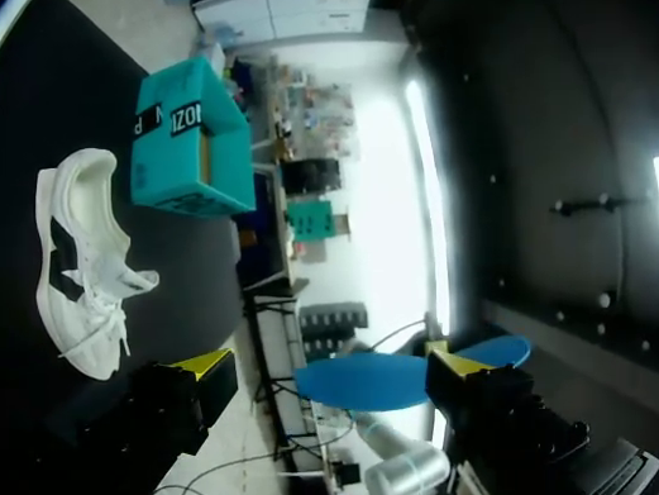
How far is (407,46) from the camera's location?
2.713 m

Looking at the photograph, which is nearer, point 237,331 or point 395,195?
point 237,331

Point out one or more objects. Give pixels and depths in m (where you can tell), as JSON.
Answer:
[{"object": "insole", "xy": [383, 381], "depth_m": 0.256}, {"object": "shoe", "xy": [80, 260]}]

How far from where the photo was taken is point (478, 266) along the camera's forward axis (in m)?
3.018

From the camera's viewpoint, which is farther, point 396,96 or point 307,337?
point 396,96

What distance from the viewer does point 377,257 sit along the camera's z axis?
3212mm

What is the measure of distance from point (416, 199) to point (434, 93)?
1.498 m

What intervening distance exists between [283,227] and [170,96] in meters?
2.201

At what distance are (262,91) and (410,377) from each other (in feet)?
11.378

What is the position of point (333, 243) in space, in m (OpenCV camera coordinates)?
(0.045, -0.044, 3.142)

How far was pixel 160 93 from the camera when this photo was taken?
0.379 m

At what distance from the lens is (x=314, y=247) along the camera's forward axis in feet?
10.228

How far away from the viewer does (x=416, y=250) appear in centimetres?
328.6

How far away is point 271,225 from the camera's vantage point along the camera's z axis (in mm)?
2823

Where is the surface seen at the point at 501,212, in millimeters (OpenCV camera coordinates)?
(2071, -438, 2724)

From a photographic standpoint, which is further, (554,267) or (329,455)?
(329,455)

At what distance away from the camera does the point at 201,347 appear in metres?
0.607

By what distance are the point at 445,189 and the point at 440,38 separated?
227.3 cm
